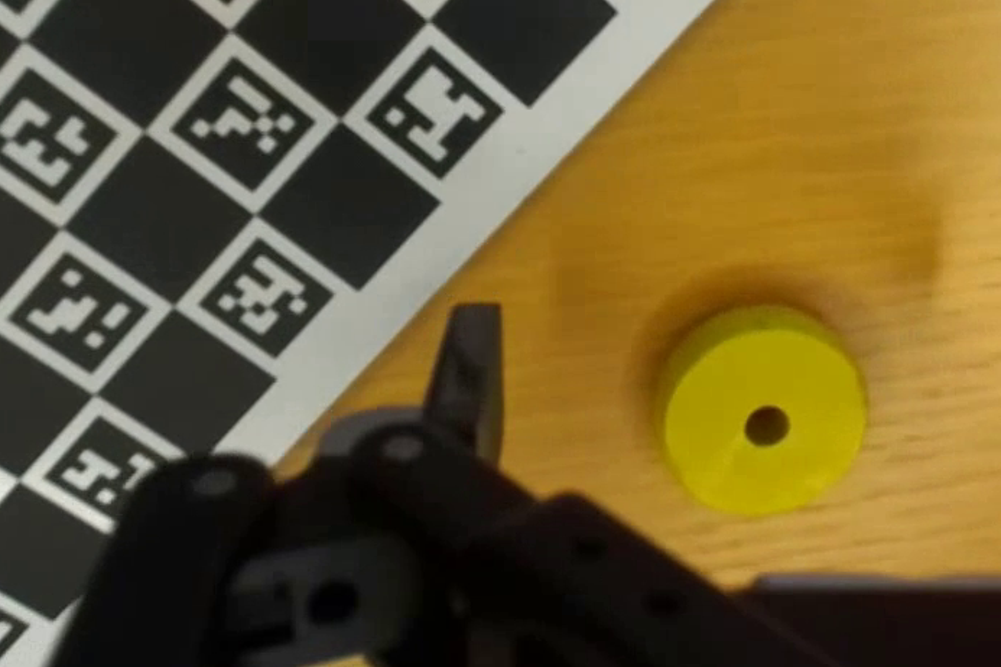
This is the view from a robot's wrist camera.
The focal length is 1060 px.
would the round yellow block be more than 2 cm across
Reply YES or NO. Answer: YES
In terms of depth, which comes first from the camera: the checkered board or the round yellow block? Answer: checkered board
